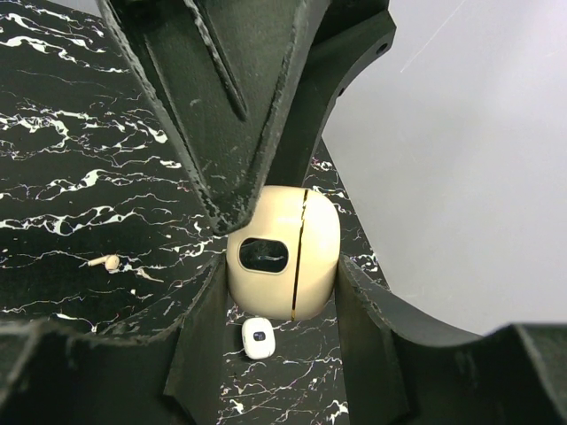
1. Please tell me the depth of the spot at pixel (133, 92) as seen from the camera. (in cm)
~54.9 cm
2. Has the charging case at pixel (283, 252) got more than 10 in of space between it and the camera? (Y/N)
N
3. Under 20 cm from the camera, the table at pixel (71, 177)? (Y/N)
N
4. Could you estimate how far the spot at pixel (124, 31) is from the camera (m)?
~0.096 m
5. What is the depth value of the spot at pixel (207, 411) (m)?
~0.097 m
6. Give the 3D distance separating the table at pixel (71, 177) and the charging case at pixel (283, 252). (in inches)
~15.9 in
